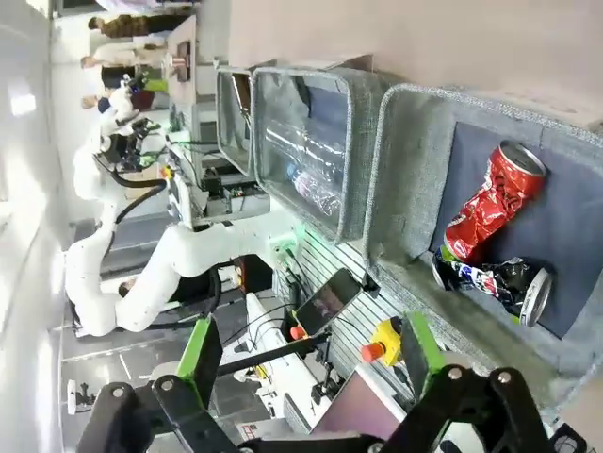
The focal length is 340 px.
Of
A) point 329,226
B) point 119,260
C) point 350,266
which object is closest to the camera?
point 329,226

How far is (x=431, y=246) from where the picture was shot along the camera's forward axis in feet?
1.324

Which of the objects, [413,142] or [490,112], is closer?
[490,112]

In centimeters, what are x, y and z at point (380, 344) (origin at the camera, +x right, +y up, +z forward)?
(16.3, -23.2, 67.5)

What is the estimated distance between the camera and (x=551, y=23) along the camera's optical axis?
208mm

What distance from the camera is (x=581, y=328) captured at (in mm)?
233

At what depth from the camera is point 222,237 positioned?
37.14 inches

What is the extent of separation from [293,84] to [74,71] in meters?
5.524

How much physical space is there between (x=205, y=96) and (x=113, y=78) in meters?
2.327

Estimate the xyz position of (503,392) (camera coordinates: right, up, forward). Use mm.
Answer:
(64, -50, 87)

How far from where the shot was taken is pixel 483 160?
315 millimetres

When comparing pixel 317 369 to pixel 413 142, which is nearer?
pixel 413 142

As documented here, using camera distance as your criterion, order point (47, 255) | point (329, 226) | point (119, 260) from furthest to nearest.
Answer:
point (119, 260) → point (47, 255) → point (329, 226)

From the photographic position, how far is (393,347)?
0.651 meters

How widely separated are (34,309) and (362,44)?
3802mm

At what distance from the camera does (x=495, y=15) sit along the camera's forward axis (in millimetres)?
257

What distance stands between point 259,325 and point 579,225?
3.732 feet

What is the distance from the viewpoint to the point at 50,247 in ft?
11.670

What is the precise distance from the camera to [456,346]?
306 mm

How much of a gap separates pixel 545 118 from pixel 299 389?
1.106m

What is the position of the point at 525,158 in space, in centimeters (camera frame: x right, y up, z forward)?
(20.1, 6.8, 25.7)

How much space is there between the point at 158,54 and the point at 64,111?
1.996m

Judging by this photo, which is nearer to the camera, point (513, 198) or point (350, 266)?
point (513, 198)
